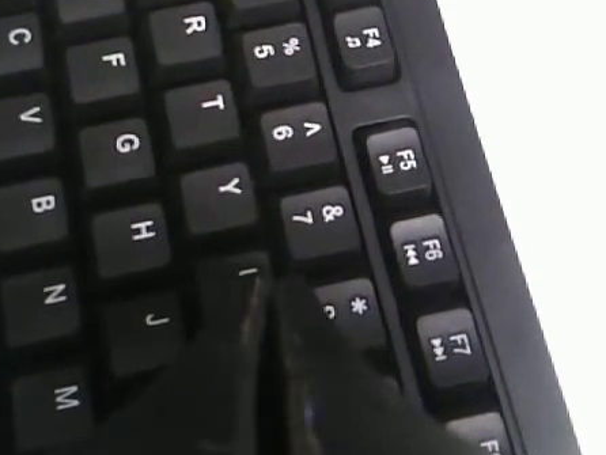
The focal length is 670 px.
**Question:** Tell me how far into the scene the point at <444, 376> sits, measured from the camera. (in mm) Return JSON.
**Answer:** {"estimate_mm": 133}

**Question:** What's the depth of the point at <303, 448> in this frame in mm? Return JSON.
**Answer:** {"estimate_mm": 65}

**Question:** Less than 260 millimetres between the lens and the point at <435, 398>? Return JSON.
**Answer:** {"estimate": true}

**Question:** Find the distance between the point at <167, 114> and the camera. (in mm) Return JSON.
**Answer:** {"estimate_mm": 139}

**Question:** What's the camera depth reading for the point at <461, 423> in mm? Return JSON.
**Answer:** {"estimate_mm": 131}

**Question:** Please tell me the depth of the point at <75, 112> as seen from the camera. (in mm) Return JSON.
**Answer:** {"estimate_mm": 139}

